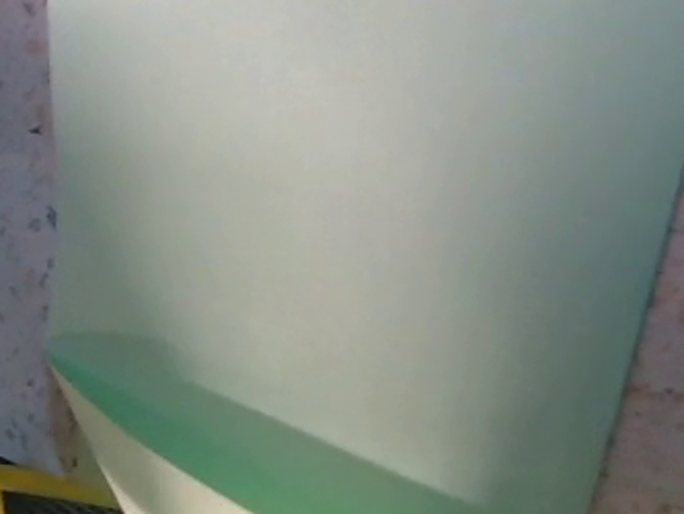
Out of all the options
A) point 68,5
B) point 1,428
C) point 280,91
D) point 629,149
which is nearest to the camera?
point 629,149

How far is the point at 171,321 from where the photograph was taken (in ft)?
0.450

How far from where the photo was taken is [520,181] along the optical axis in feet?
0.316

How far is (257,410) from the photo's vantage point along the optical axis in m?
0.129

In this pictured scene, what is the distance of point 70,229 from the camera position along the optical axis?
0.491 feet

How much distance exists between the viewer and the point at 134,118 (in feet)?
0.447

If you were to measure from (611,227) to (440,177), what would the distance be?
0.024 meters

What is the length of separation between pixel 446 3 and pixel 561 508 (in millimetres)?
65

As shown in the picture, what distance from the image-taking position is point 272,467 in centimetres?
12.8

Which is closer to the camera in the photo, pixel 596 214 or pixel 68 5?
pixel 596 214

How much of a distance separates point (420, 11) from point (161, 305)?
0.217 ft

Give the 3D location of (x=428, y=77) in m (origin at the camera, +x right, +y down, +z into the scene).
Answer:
(0.011, -0.023, 0.103)

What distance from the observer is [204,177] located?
12.9 centimetres

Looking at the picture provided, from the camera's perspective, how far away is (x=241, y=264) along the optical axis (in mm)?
127

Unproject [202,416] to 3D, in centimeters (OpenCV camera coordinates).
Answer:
(-2.3, 2.6, 13.6)

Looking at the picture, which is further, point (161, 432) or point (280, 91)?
point (161, 432)

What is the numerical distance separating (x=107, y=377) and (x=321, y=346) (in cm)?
4.9

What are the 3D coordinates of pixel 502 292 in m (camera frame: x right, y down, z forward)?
(0.020, 0.005, 0.100)

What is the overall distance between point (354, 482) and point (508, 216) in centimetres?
4.7

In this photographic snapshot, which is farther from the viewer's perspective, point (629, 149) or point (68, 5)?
point (68, 5)

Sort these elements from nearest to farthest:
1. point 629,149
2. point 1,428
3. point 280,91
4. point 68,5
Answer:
point 629,149 → point 280,91 → point 68,5 → point 1,428

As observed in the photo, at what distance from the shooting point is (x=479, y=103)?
3.89 inches
